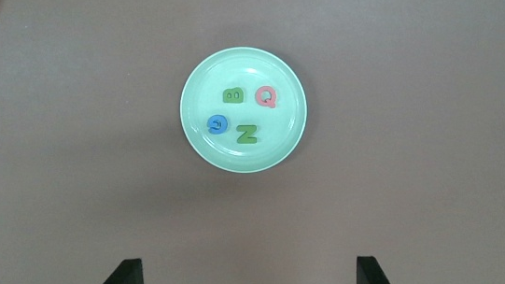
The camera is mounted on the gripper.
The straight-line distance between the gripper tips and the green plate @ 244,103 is 0.435 m.
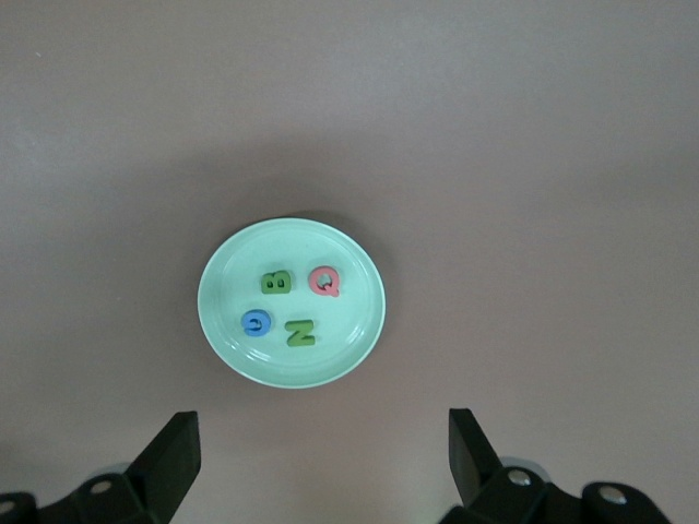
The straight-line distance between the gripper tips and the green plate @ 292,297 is 0.310 m.
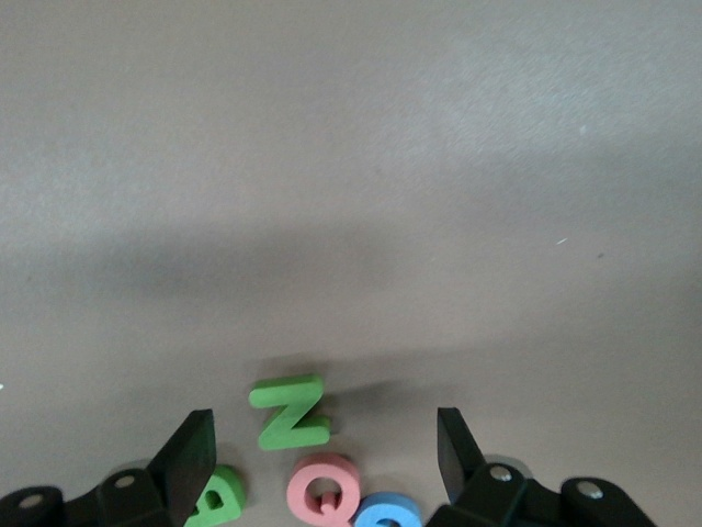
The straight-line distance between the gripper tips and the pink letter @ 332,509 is 0.059 m.
